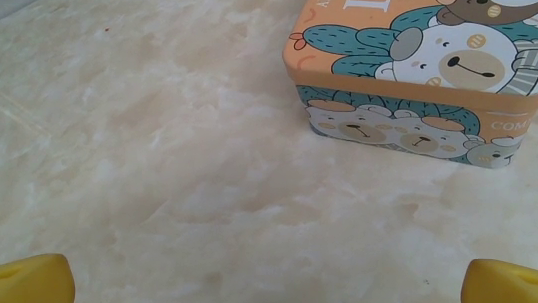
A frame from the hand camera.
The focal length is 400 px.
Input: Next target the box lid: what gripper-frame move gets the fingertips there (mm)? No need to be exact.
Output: 88 mm to the right, then 43 mm up, then 144 mm forward
